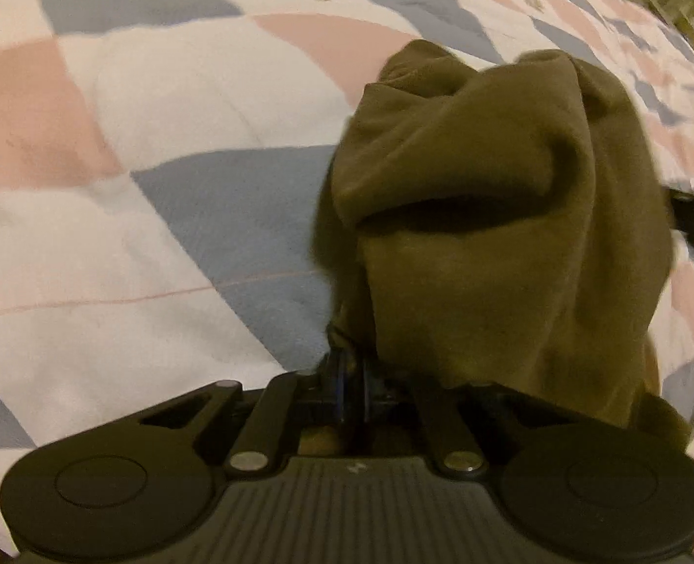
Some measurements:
Give a pixel on an olive-green garment, and its distance along the optical axis in m.
Answer:
<491, 210>, 0.121 m
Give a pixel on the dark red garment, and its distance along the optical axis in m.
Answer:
I can't spot any dark red garment.
